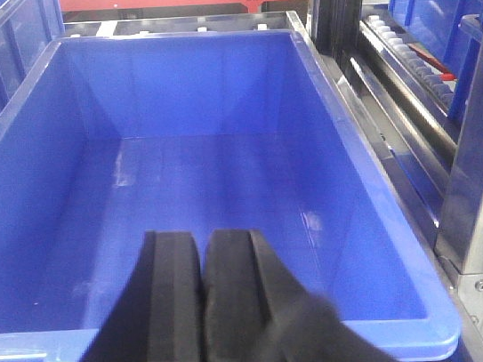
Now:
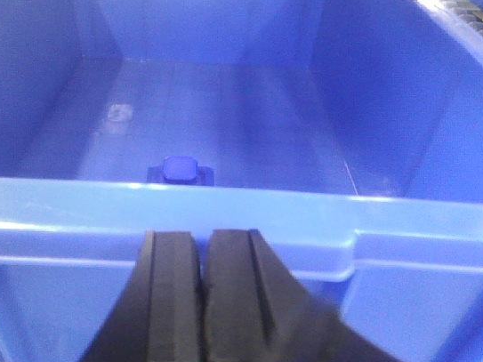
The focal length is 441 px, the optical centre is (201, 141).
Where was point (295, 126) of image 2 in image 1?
[265, 195]
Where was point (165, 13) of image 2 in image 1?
[153, 102]
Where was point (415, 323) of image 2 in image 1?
out of view
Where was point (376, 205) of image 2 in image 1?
hidden
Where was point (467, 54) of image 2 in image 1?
[358, 181]
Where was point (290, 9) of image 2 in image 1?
[255, 90]
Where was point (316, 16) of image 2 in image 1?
[277, 93]
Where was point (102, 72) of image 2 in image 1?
[105, 155]
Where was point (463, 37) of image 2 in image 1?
[358, 164]
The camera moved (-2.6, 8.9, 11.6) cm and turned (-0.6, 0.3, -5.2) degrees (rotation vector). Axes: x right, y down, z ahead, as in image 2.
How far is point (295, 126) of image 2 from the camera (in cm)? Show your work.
Match in image 1: (265, 195)
Lens distortion: small
Corrected for the turn = (265, 195) rotated by (0.6, -0.3, 5.2) degrees = (258, 196)
Disparity in y = 196 - 126 = 70 px
Pixels from centre = 196 - 141 = 55 px
Depth = (focal length * move down - pixels from centre * move ahead) / disparity = (441 * 8.9 - 55 * 11.6) / 70 = (3924.9 - 638) / 70 = 3286.9 / 70 = 47.0 cm
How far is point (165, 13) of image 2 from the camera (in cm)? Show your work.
Match in image 1: (153, 102)
Lens distortion: small
Corrected for the turn = (153, 102) rotated by (0.6, -0.3, 5.2) degrees = (155, 93)
Disparity in y = 93 - 13 = 80 px
Pixels from centre = 93 - 141 = -48 px
Depth = (focal length * move down - pixels from centre * move ahead) / disparity = (441 * 8.9 - (-48) * 11.6) / 80 = (3924.9 - (-556.8)) / 80 = 4481.7 / 80 = 56.0 cm
